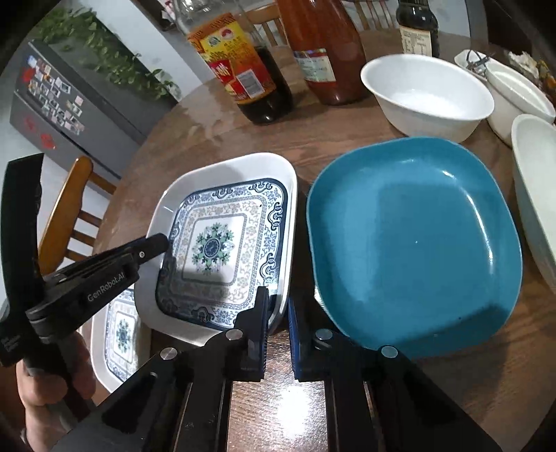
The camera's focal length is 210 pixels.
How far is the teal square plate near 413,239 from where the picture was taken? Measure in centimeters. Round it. approximately 10 cm
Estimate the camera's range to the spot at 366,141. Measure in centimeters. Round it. approximately 15 cm
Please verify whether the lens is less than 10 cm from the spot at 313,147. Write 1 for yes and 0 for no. 0
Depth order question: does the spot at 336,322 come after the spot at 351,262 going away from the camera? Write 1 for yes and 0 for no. 0
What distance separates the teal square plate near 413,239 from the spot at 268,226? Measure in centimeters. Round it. approximately 9 cm
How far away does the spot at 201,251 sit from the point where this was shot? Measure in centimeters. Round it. approximately 16 cm
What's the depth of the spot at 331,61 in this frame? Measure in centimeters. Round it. approximately 14 cm
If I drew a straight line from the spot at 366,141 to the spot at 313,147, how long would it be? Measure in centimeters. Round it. approximately 4 cm
